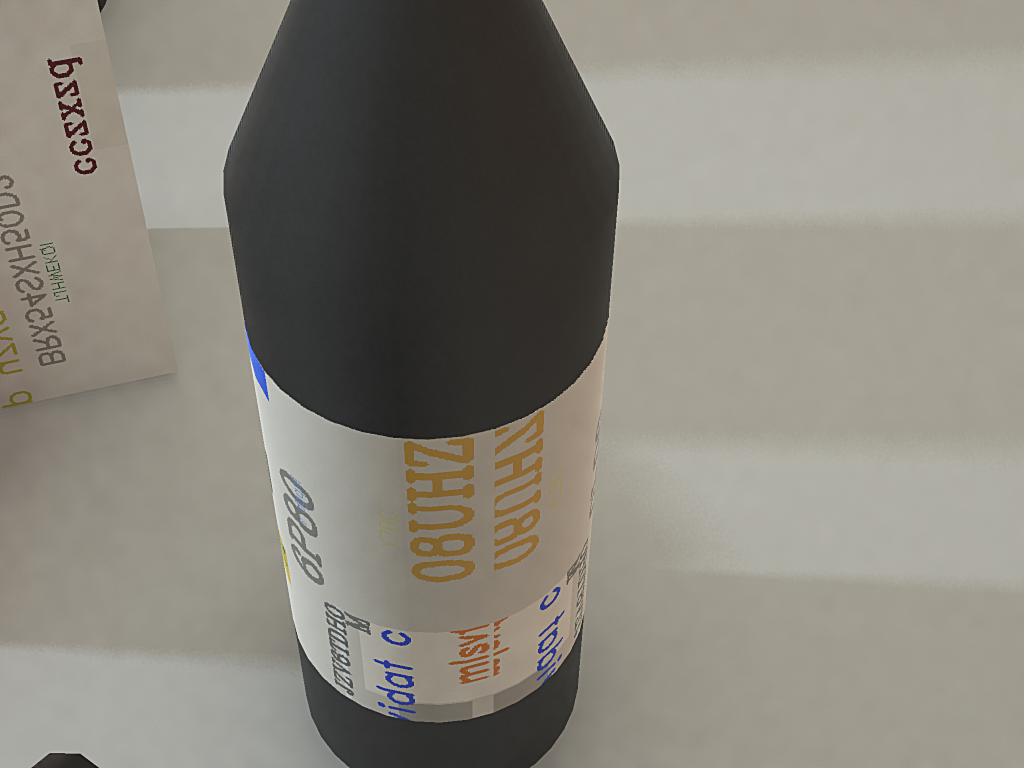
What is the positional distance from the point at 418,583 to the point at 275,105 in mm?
116

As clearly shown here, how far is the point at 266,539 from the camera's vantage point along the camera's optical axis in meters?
0.482

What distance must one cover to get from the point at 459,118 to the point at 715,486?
0.246 m

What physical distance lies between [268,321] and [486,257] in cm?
4.9

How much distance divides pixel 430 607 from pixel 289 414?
2.38 inches

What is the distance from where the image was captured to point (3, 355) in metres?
0.496

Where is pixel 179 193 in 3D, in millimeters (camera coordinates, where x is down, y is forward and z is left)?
(-68, 580, 119)

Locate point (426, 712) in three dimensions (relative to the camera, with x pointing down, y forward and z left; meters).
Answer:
(0.080, 0.394, 0.021)

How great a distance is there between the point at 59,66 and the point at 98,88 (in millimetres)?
13

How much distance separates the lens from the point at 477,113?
0.274 meters

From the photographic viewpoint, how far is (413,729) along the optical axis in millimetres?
401

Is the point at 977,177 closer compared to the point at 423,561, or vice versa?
the point at 423,561

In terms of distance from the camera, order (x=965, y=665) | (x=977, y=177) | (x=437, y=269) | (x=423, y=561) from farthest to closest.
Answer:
(x=977, y=177), (x=965, y=665), (x=423, y=561), (x=437, y=269)

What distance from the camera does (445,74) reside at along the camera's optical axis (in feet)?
0.885

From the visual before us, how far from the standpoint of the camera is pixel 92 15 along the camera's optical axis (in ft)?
1.370

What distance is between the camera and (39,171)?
0.449 meters

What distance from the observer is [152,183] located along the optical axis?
1.912 feet

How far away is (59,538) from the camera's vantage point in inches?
18.93

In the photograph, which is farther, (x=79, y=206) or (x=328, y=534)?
(x=79, y=206)

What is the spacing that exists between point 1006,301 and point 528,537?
0.867 ft

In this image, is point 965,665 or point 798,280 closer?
point 965,665

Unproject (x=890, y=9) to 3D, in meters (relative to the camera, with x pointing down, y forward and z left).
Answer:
(-0.151, 0.656, -0.153)

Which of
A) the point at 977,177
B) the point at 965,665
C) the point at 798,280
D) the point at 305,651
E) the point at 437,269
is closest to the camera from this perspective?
the point at 437,269
